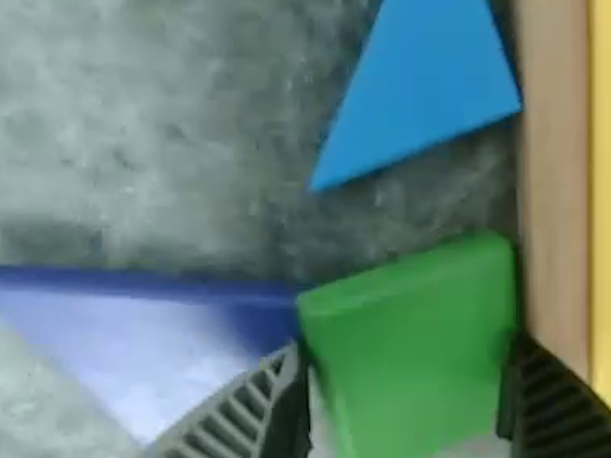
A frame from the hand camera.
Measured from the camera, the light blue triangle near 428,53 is 10.2 centimeters away.
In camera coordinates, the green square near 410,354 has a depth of 11.2 centimeters.
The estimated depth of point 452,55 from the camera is 10.2 centimeters.
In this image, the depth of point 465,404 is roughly 11.7 centimeters.
